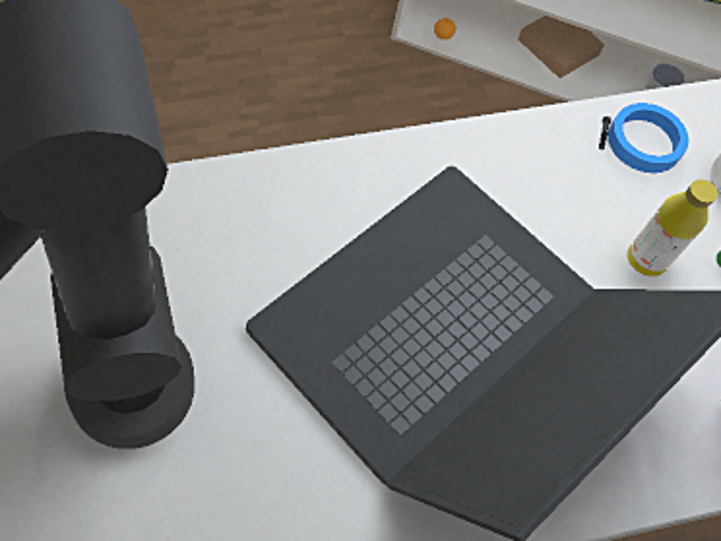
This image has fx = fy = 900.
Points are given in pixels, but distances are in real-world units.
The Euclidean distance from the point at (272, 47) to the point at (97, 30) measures 200.4 centimetres.
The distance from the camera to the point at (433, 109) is 244.9 centimetres.
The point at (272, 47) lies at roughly 248.4 centimetres from the camera.
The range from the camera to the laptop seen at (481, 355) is 107.5 centimetres.
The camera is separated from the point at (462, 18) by 259.9 centimetres.
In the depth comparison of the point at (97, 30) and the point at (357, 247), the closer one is the point at (97, 30).
